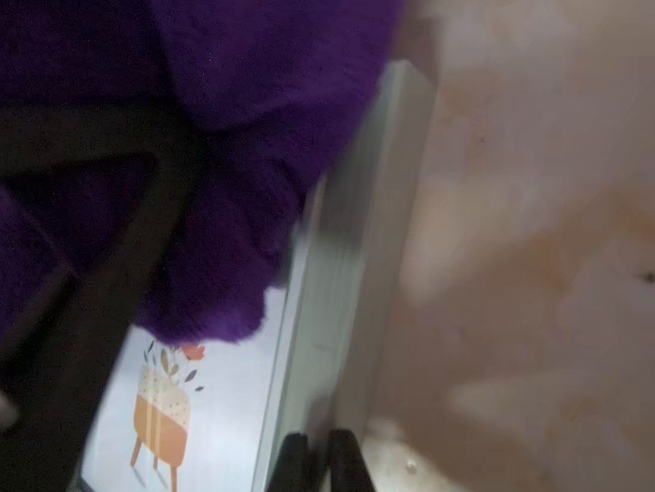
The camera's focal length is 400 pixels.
As the crow flies, the deep purple cloth at (140, 38) to the spot at pixel (41, 75) is 2 cm.
From the lens, the spot at pixel (274, 255) is about 11 cm away.
The vector from the spot at pixel (404, 472) to the spot at pixel (385, 86) has a length of 9 cm.
Straight-line distance, the spot at pixel (437, 371) to the spot at pixel (274, 255): 5 cm.
Seen from the camera, the spot at pixel (404, 472) lies at a depth of 10 cm.
From the viewpoint of this photo, the deep purple cloth at (140, 38) is 8 cm away.
